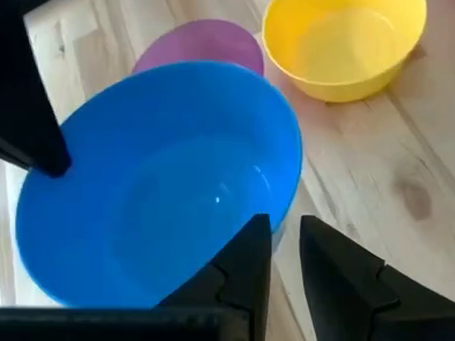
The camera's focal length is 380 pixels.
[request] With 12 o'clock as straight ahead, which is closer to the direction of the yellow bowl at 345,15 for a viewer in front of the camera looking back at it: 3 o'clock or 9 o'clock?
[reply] 9 o'clock
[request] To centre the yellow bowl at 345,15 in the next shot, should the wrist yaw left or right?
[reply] Right
